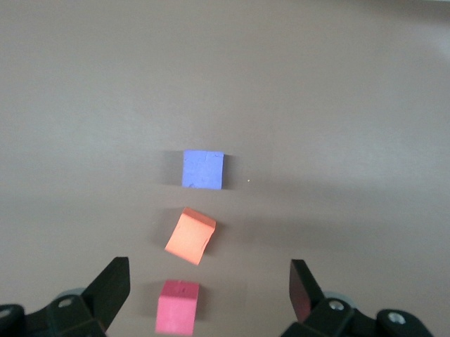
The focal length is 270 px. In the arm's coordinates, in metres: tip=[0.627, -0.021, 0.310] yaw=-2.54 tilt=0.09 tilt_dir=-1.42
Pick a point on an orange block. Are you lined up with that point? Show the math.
Orange block: pixel (194, 229)
Going straight down, the gripper lands at: (214, 206)
Offset right in the image ≈ -0.032 m
Offset up in the image ≈ -0.030 m
Image right, in the arm's axes = (cos(yaw), sin(yaw)) = (cos(-2.54), sin(-2.54)) = (-0.824, -0.566)
Image up, in the arm's axes = (-sin(yaw), cos(yaw)) = (0.566, -0.824)
Move = offset right × image right + offset up × image up = -0.032 × (-0.824, -0.566) + (-0.030) × (0.566, -0.824) = (0.009, 0.043) m
Target = tip + move = (0.627, -0.021) + (0.009, 0.043) = (0.636, 0.022) m
Distance to move = √(0.009² + 0.043²) = 0.044 m
Lined up (within 0.02 m)? 0.044 ≥ 0.02, so no
